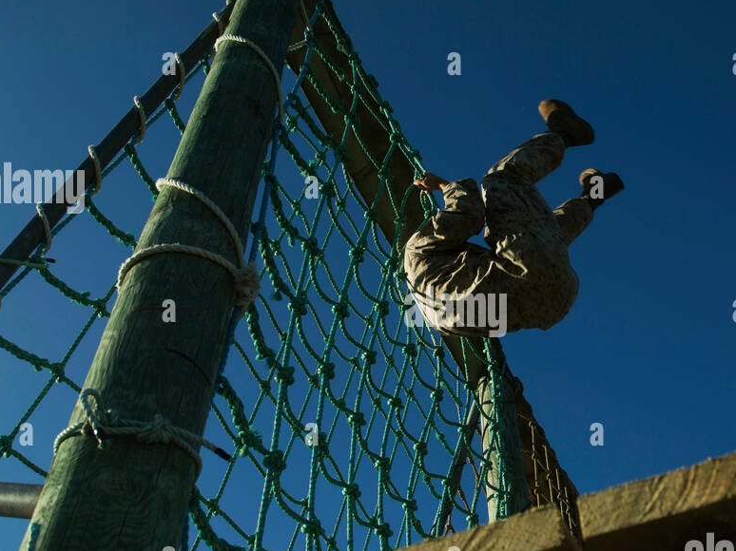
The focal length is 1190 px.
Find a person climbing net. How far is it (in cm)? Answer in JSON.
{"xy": [510, 237], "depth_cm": 429.7}
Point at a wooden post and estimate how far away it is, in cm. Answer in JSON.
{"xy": [155, 354], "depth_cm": 326.6}
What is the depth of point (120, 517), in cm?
298.6
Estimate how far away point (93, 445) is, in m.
3.092
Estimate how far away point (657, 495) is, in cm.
231.7
